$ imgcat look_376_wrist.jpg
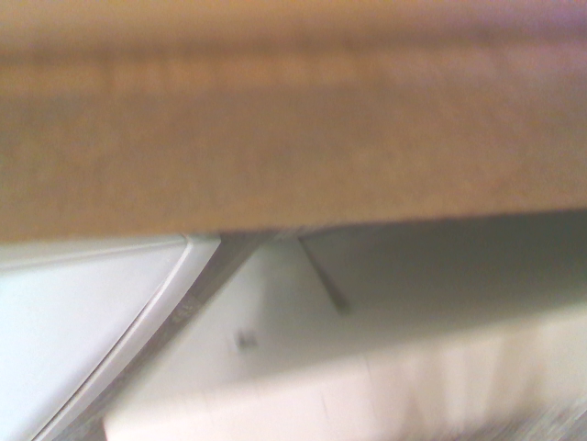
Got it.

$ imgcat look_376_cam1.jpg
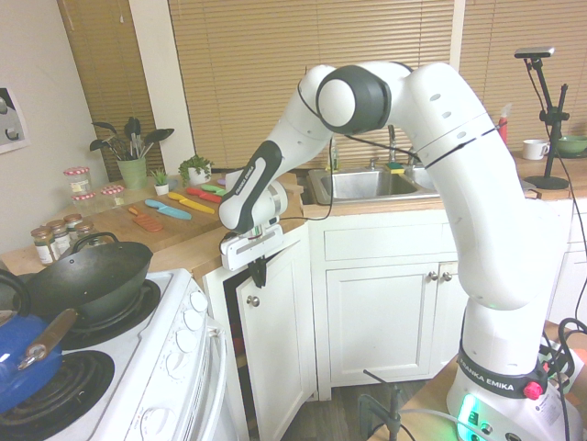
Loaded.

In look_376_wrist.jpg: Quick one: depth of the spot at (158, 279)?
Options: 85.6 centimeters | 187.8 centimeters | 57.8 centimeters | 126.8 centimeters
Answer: 57.8 centimeters
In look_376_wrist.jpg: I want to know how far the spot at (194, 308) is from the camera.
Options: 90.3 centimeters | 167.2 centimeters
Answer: 90.3 centimeters
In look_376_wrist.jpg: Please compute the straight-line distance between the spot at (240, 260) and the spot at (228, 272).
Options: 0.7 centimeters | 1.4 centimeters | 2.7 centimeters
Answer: 2.7 centimeters
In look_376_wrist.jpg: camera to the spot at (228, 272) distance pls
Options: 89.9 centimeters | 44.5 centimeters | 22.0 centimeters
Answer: 89.9 centimeters
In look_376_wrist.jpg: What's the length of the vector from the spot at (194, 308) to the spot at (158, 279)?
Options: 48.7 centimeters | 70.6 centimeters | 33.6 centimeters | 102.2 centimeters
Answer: 33.6 centimeters
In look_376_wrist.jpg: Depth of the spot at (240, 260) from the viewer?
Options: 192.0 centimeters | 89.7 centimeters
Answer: 89.7 centimeters
